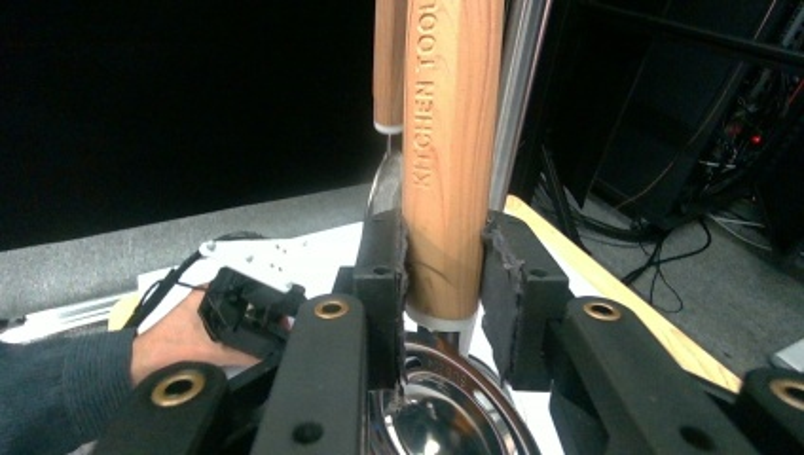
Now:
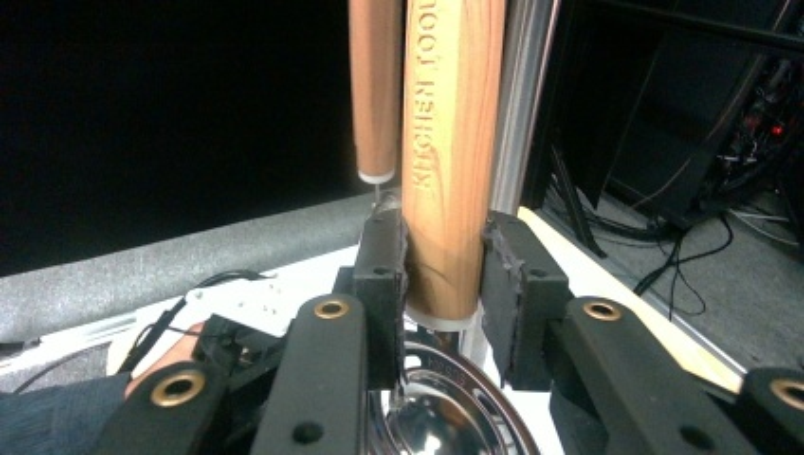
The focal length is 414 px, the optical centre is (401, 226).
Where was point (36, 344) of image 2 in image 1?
[22, 322]
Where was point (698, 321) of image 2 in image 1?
[675, 318]
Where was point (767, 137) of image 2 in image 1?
[746, 145]
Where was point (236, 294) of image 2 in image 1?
[245, 249]
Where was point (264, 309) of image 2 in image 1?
[271, 266]
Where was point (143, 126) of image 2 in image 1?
[138, 106]
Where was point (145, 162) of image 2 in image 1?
[139, 143]
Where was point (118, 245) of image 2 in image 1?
[108, 226]
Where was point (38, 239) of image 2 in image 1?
[27, 217]
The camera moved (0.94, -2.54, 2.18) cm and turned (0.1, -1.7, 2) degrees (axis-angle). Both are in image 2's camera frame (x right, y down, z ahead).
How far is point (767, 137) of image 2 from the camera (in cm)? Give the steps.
Same point in image 1: (746, 145)
Lens distortion: small
Without the rotation = (746, 145) rotated by (-0.1, 1.7, -2) degrees = (764, 131)
Disparity in y = 131 - 137 = -6 px, too small to triangulate
Estimated depth ≈ 160.0 cm
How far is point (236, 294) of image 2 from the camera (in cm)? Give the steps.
Same point in image 1: (245, 249)
Lens distortion: small
Without the rotation = (245, 249) rotated by (-0.1, 1.7, -2) degrees = (260, 255)
Disparity in y = 255 - 294 = -39 px
Pixels from centre = 255 - 226 = 29 px
Depth = (focal length × move down - pixels from centre × move ahead) / disparity = (414 × (-2.54) - 29 × 2.18) / (-39) = (-1051.56 - 63.22) / (-39) = -1114.78 / (-39) = 28.6 cm
